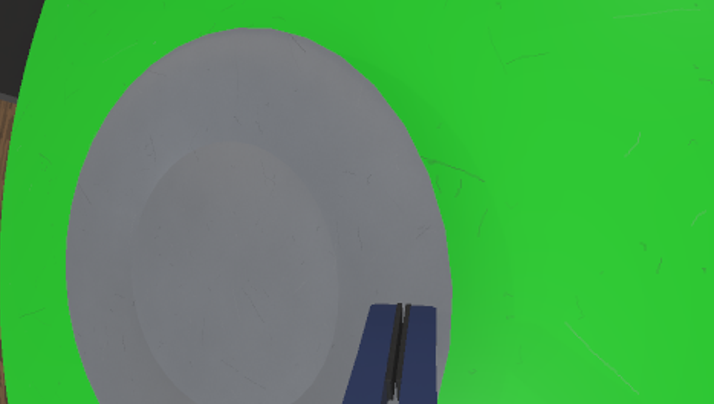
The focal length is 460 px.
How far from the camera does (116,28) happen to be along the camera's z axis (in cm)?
22.1

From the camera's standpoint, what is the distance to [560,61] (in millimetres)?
128

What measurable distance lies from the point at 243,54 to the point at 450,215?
0.302 ft

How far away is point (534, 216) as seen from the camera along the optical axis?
0.127 metres

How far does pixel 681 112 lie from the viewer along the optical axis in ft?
0.364

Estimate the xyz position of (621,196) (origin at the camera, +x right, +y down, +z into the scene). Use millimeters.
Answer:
(75, -1, 117)

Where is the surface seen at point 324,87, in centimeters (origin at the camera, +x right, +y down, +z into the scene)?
(-1.1, -3.5, 14.3)

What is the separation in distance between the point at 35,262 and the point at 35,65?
13.1 cm

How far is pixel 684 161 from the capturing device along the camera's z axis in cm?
11.0

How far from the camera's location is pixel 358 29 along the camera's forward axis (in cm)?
15.7

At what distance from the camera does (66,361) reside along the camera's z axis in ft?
0.716

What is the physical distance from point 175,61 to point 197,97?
0.77 inches

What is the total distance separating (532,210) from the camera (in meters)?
0.128

